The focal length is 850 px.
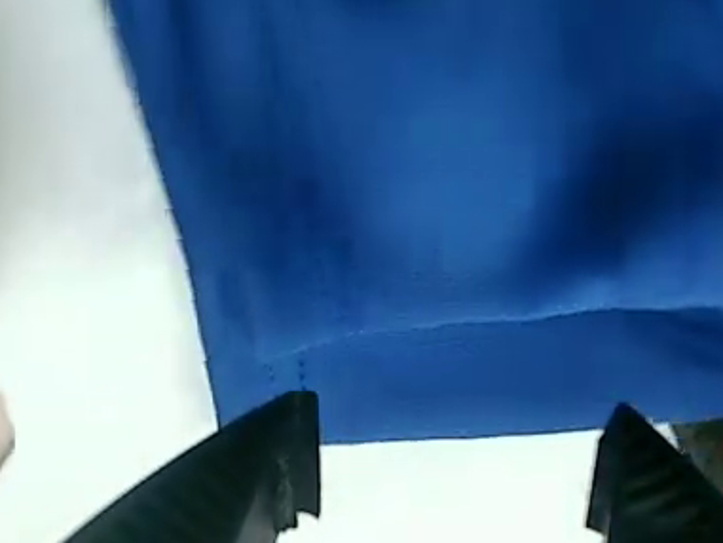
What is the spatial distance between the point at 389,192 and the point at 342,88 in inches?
0.74

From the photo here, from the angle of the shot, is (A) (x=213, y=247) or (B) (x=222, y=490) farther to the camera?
(A) (x=213, y=247)

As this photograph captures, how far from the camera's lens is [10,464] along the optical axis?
17.1cm

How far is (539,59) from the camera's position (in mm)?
134

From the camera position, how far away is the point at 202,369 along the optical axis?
16.3cm

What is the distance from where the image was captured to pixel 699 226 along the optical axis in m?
0.14

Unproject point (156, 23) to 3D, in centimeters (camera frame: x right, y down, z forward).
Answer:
(-3.2, -3.9, 13.7)

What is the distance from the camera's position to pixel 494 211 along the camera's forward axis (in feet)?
0.47

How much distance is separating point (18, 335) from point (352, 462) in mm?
68

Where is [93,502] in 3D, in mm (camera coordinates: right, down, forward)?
(-55, 47, 175)

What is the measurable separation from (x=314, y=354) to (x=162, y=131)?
0.05 metres

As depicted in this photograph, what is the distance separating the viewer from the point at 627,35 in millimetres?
130

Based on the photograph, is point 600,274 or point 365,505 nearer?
point 600,274

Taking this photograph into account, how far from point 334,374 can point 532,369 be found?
0.04 meters

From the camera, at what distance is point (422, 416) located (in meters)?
0.16

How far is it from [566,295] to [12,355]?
102 millimetres

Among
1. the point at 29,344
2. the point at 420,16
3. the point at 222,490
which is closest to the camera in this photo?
the point at 222,490

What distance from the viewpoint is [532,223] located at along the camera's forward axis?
0.14 metres

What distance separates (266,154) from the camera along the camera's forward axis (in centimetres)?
14.4

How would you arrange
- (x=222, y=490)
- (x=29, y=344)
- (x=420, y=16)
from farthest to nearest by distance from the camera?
(x=29, y=344) > (x=420, y=16) > (x=222, y=490)

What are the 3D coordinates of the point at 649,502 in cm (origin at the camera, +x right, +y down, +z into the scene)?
(3.5, 2.8, 10.4)

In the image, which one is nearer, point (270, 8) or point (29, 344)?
point (270, 8)
